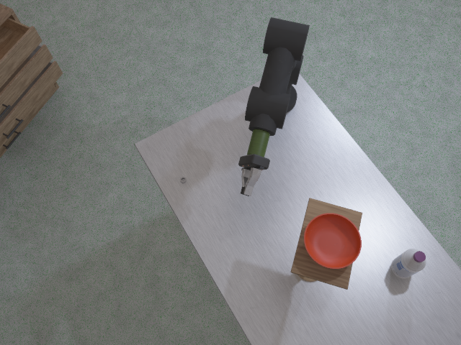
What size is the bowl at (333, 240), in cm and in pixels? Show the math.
Physical size ≈ 13.8 cm
Edge pixels: (304, 240), (361, 240)
Apparent size = 361 - 304 = 57 px
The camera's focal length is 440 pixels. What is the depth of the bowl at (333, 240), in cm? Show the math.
Depth = focal length * physical size / apparent size = 440 * 13.8 / 57 = 106.5 cm
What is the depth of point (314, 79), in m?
2.469
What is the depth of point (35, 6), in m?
2.704
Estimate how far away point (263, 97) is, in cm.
117.4
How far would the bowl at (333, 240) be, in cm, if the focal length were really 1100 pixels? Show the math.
Depth = focal length * physical size / apparent size = 1100 * 13.8 / 57 = 266.3 cm
